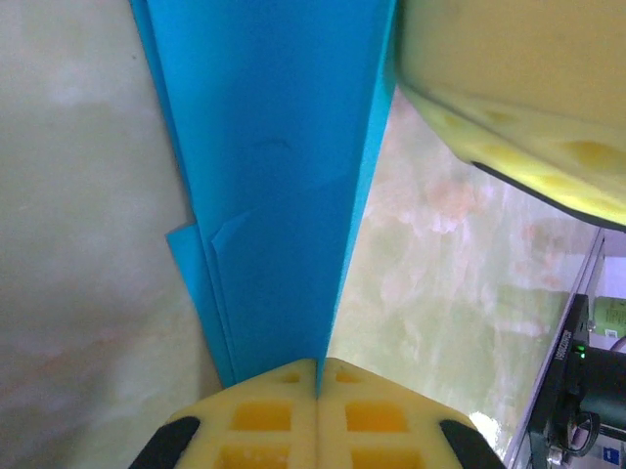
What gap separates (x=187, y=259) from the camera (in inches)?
2.90

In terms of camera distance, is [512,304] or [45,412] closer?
[45,412]

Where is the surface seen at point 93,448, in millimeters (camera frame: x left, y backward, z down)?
(37, -63, 36)

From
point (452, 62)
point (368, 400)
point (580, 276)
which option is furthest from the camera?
point (580, 276)

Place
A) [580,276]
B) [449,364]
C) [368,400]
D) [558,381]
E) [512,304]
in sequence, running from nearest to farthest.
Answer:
[368,400] → [449,364] → [512,304] → [558,381] → [580,276]

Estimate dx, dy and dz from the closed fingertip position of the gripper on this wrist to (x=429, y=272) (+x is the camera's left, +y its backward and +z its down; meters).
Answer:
(-0.045, -0.056, -0.015)

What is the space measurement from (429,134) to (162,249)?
0.370 feet

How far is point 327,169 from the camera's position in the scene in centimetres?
6.4

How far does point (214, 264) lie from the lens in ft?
0.248

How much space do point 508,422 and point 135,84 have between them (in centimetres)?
27.4

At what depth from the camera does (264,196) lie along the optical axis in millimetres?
69

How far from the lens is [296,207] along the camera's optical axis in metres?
0.068

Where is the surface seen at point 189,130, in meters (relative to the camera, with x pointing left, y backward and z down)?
(0.022, -0.068, -0.018)

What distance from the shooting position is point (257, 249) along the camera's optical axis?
2.89 inches

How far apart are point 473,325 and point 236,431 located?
0.523ft

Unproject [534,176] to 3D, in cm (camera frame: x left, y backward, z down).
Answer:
(-4.0, -6.9, -1.1)

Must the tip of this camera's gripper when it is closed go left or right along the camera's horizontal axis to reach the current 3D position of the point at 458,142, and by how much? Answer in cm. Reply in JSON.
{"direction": "right", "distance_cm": 2.5}

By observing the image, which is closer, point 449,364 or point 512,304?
point 449,364

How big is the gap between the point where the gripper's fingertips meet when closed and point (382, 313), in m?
0.039

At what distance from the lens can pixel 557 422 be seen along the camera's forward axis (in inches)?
11.94

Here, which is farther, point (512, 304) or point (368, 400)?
point (512, 304)

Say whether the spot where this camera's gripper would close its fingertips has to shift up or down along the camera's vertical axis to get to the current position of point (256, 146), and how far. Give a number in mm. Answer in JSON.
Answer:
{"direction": "up", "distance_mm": 45}

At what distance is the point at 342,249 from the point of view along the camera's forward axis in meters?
0.069

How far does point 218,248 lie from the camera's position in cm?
7.5

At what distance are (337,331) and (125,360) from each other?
59 millimetres

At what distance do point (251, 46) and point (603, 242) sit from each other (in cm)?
68.9

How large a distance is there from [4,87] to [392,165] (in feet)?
0.336
